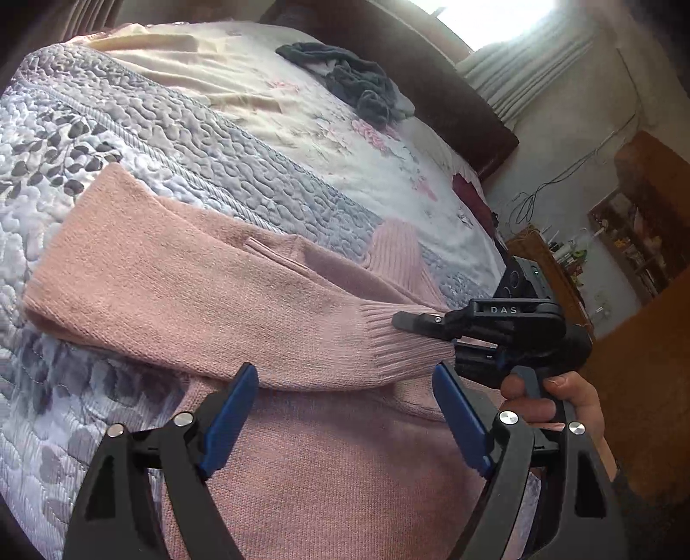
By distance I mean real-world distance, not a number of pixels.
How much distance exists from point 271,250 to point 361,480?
22.1 centimetres

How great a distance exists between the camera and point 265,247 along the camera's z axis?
243mm

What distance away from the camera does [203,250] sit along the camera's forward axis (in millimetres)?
179

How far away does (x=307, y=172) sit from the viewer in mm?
388

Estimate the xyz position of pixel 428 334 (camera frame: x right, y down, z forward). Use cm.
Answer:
(6.6, 3.2, 20.0)

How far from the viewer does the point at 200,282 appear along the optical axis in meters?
0.166

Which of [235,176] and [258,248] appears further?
[235,176]

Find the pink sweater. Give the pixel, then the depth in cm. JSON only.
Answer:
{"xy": [301, 452], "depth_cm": 16.1}

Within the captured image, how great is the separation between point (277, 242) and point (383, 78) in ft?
3.765

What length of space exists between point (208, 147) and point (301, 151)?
0.186 meters

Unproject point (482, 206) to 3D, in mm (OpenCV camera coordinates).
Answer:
(701, -443, 1168)

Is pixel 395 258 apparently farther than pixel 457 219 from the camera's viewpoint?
No

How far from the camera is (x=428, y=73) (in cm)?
108.9

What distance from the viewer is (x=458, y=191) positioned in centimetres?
108.4

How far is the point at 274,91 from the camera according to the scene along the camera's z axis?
1.505ft

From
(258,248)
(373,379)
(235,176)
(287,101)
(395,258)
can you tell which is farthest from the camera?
(287,101)

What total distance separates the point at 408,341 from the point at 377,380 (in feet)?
0.137

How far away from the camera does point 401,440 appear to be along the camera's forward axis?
0.216 m

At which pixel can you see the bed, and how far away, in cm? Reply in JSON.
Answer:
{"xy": [181, 142], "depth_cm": 23.7}
